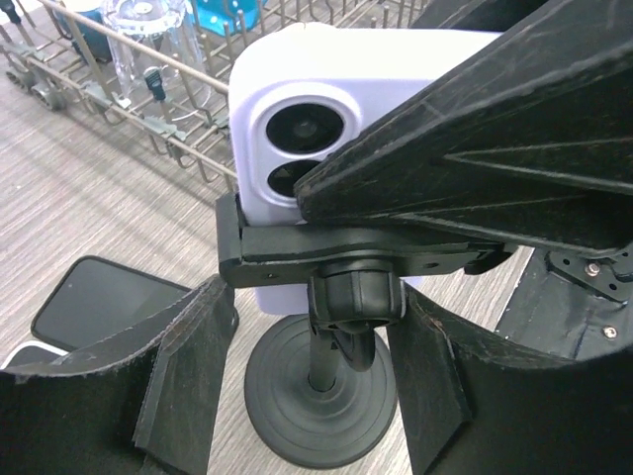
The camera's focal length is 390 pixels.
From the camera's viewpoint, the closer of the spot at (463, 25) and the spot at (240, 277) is the spot at (463, 25).
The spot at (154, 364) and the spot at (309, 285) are 4.8 cm apart.
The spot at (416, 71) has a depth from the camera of 7.2 cm.
